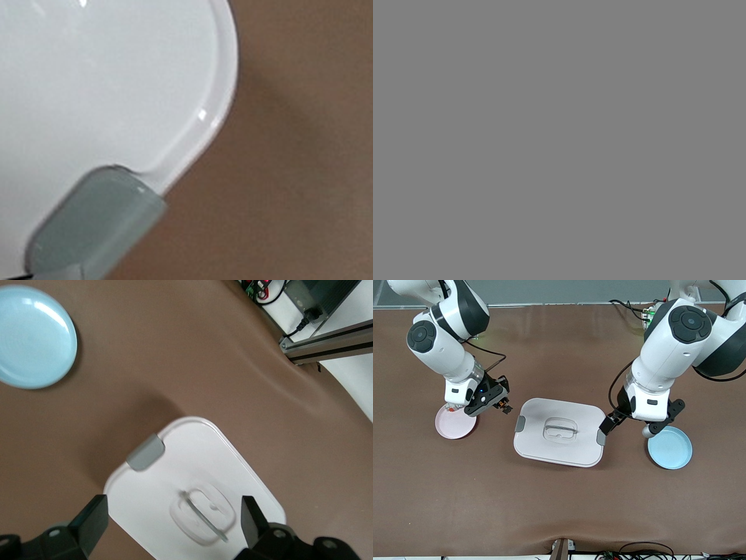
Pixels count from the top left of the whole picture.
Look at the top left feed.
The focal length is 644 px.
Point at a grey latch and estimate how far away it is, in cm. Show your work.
Location: (101, 217)
Opposite edges: (59, 203), (119, 259)
Size in the image = √((119 - 59)² + (259 - 203)²) = 82 px
Real size ≈ 3.5 cm
Depth = focal length · real size / size in the image = 644 · 3.5 / 82 = 27.5 cm
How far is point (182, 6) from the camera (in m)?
0.270
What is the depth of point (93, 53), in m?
0.278
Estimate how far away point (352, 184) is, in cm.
40.6
